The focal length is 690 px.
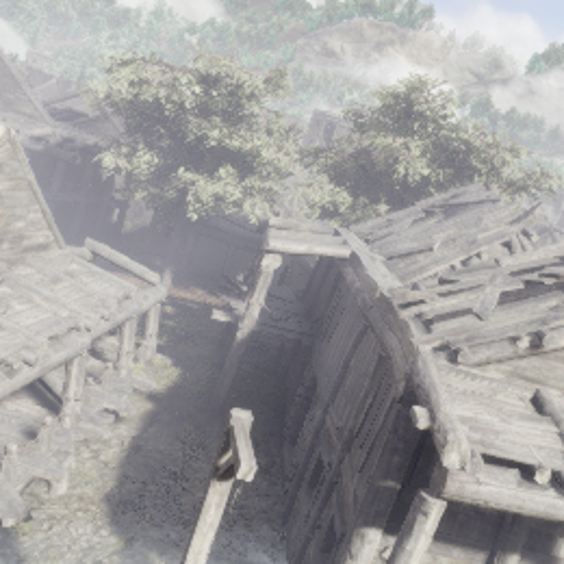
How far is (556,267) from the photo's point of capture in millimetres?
13758

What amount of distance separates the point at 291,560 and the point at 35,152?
31777 millimetres

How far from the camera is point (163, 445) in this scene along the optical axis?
65.2 ft

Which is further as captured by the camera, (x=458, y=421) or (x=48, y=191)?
(x=48, y=191)

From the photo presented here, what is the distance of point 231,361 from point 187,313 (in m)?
10.5

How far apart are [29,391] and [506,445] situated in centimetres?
1281

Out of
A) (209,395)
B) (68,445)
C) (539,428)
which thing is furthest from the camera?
(209,395)

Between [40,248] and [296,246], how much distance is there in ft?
21.8

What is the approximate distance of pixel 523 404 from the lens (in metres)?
11.1

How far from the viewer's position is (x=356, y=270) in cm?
1883

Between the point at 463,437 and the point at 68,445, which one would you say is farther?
the point at 68,445

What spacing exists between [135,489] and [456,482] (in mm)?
10779

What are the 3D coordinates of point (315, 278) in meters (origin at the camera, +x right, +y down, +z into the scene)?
(1.35, -0.09, 25.00)

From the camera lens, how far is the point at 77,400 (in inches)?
658

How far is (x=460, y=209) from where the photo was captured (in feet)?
73.3

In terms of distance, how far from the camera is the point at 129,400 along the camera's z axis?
20217 mm

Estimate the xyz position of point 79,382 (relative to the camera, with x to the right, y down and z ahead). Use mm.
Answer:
(-4450, 2320, 16707)

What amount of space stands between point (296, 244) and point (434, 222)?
16.4 ft

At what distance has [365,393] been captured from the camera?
44.5 feet

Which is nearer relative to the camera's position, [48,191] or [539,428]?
[539,428]

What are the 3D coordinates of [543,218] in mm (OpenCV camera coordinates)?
(7245, -1751, 18248)

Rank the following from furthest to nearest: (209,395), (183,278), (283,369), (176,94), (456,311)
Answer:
(183,278)
(176,94)
(283,369)
(209,395)
(456,311)

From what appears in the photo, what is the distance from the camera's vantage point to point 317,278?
24591mm
